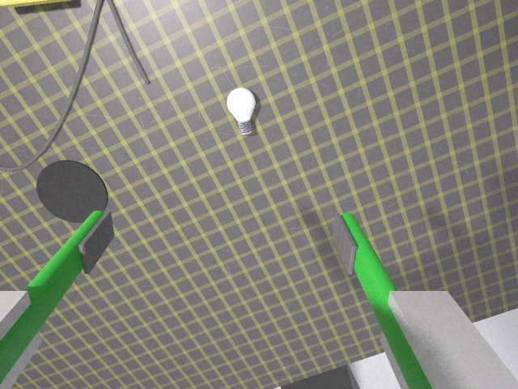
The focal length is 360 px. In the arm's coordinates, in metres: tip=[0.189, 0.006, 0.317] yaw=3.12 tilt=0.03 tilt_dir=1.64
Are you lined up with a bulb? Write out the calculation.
Bulb: at (241, 108)
Where the gripper would land: (238, 103)
Gap right in the picture ≈ 0.003 m
Gap up in the picture ≈ -0.006 m
Picture right, in the arm's axes = (cos(yaw), sin(yaw)) = (cos(3.12), sin(3.12)) = (-1.000, 0.022)
Picture up, in the arm's axes = (-sin(yaw), cos(yaw)) = (-0.022, -1.000)
Move = gap right · picture right + gap up · picture up = 0.003 · (-1.000, 0.022) + (-0.006) · (-0.022, -1.000) = (-0.003, 0.006) m
Target = tip + move = (0.189, 0.006) + (-0.003, 0.006) = (0.186, 0.012) m
Length of the move = √((-0.003)² + 0.006²) = 0.007 m
Lined up (within 0.02 m)? 0.007 < 0.02, so yes
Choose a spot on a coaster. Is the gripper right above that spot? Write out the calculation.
Coaster: at (71, 190)
Where the gripper would land: (238, 103)
Gap right in the picture ≈ -0.227 m
Gap up in the picture ≈ -0.127 m
Picture right, in the arm's axes = (cos(yaw), sin(yaw)) = (cos(3.12), sin(3.12)) = (-1.000, 0.022)
Picture up, in the arm's axes = (-sin(yaw), cos(yaw)) = (-0.022, -1.000)
Move = gap right · picture right + gap up · picture up = -0.227 · (-1.000, 0.022) + (-0.127) · (-0.022, -1.000) = (0.230, 0.122) m
Target = tip + move = (0.189, 0.006) + (0.230, 0.122) = (0.419, 0.128) m
Length of the move = √(0.230² + 0.122²) = 0.260 m
Lined up (within 0.02 m)? 0.260 ≥ 0.02, so no
